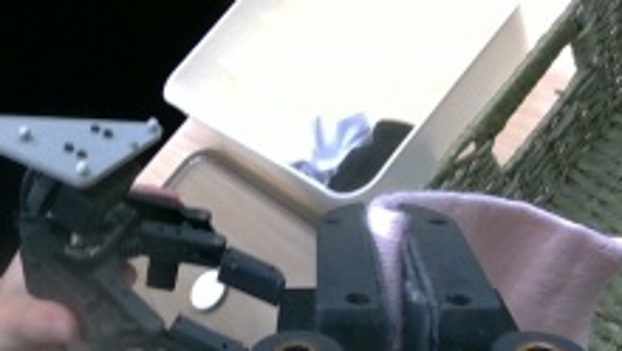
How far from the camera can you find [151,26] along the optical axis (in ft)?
4.763

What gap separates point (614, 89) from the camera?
39.4 centimetres

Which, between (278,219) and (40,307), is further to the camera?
(278,219)

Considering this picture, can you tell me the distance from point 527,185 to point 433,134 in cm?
7.1

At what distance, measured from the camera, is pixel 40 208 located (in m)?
0.310

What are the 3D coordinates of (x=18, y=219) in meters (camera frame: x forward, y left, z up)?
(0.326, 0.154, -0.023)

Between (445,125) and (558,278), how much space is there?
26.2 cm

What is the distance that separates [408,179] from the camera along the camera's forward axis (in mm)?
411

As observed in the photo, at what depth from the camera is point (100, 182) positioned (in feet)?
1.034

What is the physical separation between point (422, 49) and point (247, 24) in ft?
0.613

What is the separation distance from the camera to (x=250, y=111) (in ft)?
1.955

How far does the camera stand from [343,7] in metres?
0.594

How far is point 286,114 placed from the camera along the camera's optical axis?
568mm

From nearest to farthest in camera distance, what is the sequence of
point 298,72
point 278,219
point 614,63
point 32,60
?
1. point 614,63
2. point 278,219
3. point 298,72
4. point 32,60

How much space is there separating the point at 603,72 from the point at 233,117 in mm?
334

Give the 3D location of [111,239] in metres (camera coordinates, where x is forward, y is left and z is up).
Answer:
(0.330, 0.106, -0.034)

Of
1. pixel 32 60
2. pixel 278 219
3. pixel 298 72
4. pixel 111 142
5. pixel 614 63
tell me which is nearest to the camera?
pixel 111 142

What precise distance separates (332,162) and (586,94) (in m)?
0.171

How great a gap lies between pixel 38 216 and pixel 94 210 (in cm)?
2.9

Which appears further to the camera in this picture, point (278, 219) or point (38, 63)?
point (38, 63)

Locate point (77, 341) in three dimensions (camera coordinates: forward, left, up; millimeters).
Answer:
(327, 125, -89)

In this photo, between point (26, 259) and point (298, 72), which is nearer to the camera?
point (26, 259)

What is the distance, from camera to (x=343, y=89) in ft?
1.802
